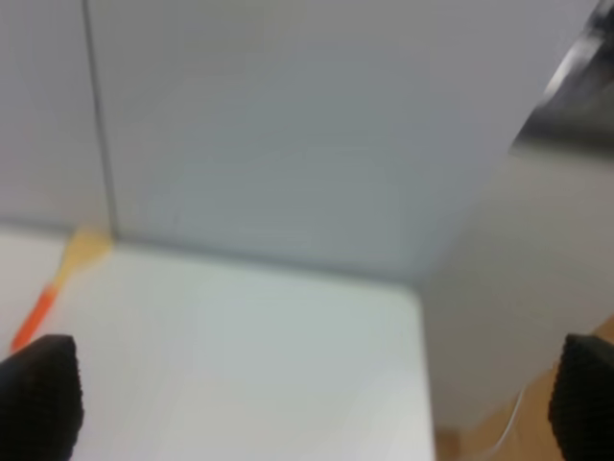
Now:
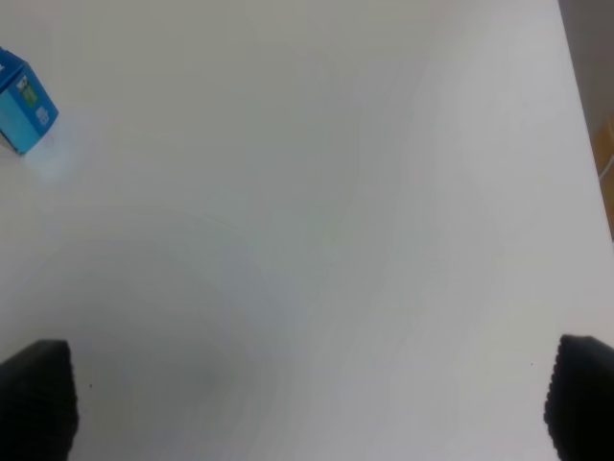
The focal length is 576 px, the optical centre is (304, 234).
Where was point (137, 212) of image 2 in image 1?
out of view
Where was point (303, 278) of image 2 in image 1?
out of view
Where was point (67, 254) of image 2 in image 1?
out of view
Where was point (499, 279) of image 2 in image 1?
out of view
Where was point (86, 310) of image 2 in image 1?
out of view
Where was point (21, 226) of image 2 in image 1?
out of view
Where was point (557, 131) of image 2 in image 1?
out of view
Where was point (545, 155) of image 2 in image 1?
out of view
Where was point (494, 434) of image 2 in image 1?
out of view
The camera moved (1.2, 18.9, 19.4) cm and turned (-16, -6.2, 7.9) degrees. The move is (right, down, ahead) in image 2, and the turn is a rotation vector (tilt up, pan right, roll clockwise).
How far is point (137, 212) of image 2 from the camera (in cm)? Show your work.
In image 1: out of view, so can't triangulate
Depth by eye ≈ 38.2 cm
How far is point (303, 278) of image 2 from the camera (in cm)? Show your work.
In image 1: out of view, so can't triangulate
Depth by eye ≈ 36.6 cm
